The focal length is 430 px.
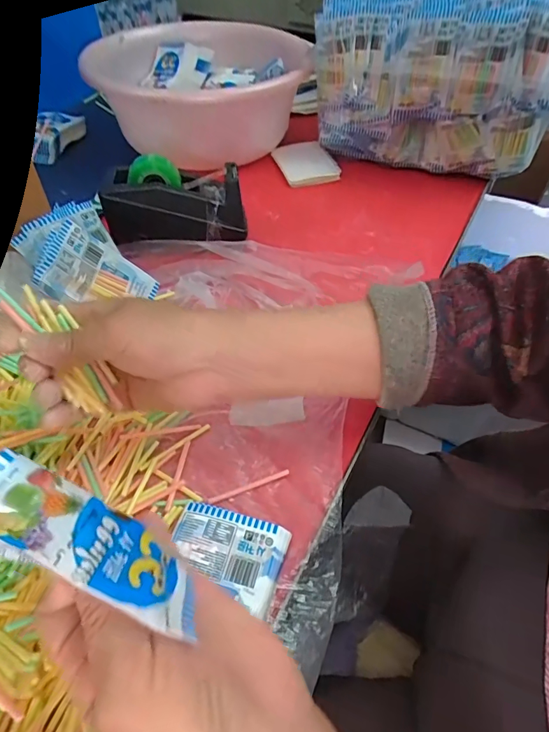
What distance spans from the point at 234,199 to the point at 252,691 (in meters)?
0.436

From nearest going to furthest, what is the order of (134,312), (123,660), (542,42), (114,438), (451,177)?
(123,660), (134,312), (114,438), (542,42), (451,177)

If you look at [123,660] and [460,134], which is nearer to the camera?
[123,660]

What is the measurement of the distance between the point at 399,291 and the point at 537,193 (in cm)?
174.1

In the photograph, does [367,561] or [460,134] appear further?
[460,134]

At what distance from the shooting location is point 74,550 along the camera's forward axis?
16.4cm

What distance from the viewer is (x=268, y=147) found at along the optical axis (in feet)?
2.190

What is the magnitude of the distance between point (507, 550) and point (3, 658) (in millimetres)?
339

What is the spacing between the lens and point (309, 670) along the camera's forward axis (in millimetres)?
241

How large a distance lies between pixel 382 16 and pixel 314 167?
7.56 inches

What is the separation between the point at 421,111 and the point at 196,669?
670mm

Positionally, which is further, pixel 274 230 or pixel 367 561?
pixel 274 230

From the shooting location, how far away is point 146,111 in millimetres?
534

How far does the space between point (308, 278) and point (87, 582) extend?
0.338 meters

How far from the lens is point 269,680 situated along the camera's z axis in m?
0.173

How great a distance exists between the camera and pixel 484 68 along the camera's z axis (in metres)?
0.550

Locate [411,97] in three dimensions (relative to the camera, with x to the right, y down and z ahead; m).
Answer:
(0.184, -0.360, 0.578)

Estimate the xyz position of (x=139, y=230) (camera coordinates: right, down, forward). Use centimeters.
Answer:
(-15.2, -15.2, 48.4)

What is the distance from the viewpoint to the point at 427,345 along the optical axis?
27.2cm

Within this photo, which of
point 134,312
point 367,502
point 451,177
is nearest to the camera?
point 134,312

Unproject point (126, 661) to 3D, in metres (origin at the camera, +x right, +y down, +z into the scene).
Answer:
(-0.053, 0.105, 0.153)

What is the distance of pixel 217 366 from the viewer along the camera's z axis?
25.7 cm

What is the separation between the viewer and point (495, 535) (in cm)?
34.9
